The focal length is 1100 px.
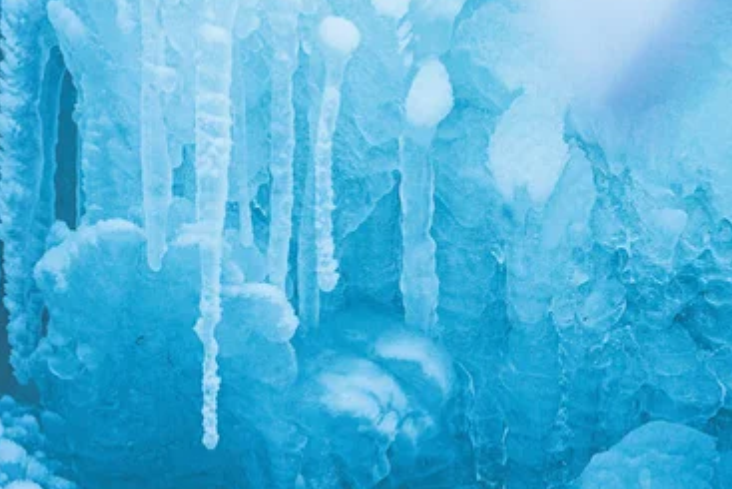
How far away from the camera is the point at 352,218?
10.4ft

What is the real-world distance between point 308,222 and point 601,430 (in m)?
1.16

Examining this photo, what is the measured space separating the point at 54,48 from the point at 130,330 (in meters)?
0.86

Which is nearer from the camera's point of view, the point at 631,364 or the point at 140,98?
the point at 140,98

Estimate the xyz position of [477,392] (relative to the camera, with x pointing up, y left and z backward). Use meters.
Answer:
(-0.46, -0.34, -3.42)

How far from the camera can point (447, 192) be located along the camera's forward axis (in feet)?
10.4

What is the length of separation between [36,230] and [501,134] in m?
1.41

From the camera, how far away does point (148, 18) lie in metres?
2.60

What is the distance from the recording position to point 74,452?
325 centimetres

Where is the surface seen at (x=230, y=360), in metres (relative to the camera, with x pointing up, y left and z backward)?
(-0.32, 0.38, -3.06)

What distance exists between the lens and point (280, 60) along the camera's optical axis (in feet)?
8.93

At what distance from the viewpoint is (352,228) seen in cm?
319

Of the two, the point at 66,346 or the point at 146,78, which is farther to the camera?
the point at 66,346

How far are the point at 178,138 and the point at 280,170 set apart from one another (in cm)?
28

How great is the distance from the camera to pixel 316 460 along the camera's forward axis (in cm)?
322

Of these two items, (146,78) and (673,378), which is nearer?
(146,78)

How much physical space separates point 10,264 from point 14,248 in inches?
2.1

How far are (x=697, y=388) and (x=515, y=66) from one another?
1.13 meters

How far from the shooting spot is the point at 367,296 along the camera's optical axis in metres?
3.41

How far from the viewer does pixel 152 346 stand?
315 centimetres

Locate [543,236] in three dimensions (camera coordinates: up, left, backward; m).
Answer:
(0.02, -0.49, -3.08)
